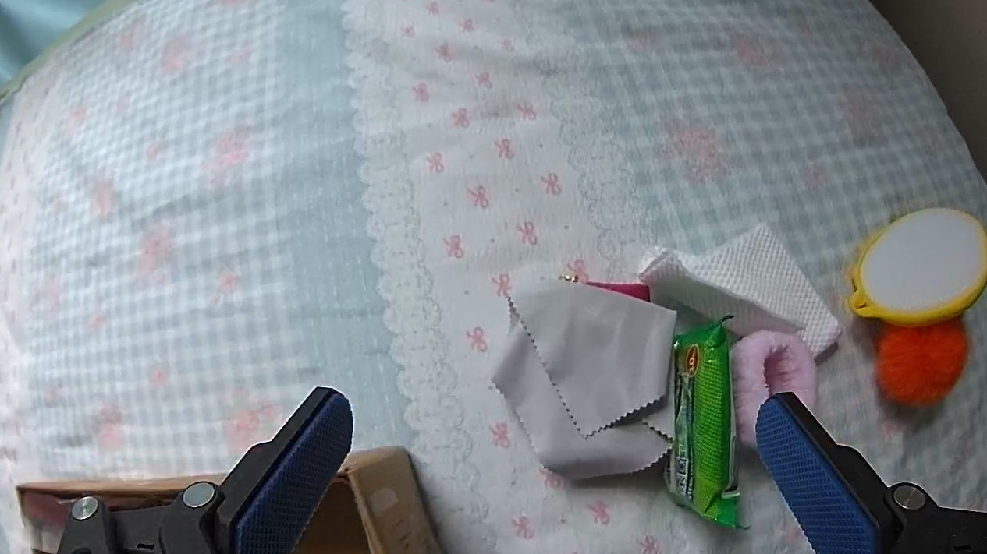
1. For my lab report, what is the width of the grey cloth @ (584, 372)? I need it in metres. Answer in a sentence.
The grey cloth @ (584, 372) has a width of 0.097 metres.
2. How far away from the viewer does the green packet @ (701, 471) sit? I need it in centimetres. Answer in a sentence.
From the viewpoint of this photo, the green packet @ (701, 471) is 21.7 centimetres away.
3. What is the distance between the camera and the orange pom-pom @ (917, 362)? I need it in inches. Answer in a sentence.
The depth of the orange pom-pom @ (917, 362) is 9.5 inches.
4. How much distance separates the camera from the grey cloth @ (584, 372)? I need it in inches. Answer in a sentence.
The z-distance from the camera to the grey cloth @ (584, 372) is 9.8 inches.
